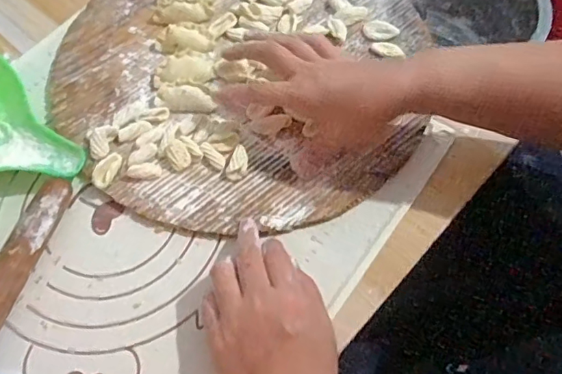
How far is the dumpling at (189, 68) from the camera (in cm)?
48.2
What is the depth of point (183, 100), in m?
0.46
